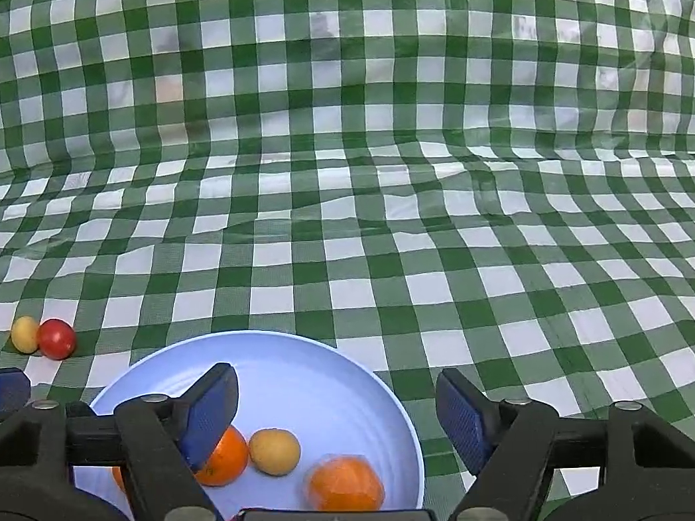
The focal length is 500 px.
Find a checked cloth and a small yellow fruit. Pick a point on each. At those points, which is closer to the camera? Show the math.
Checked cloth: at (420, 97), depth ≈ 57.0 cm
Small yellow fruit: at (273, 447), depth ≈ 25.4 cm
Comparison: 25.4 < 57.0
Closer to the camera: small yellow fruit
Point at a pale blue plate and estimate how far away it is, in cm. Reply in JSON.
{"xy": [302, 388], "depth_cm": 30.8}
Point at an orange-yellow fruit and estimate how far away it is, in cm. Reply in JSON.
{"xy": [343, 483], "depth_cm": 22.7}
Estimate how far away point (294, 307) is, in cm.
37.5
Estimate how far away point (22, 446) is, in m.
0.075
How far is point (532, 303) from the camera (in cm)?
37.5
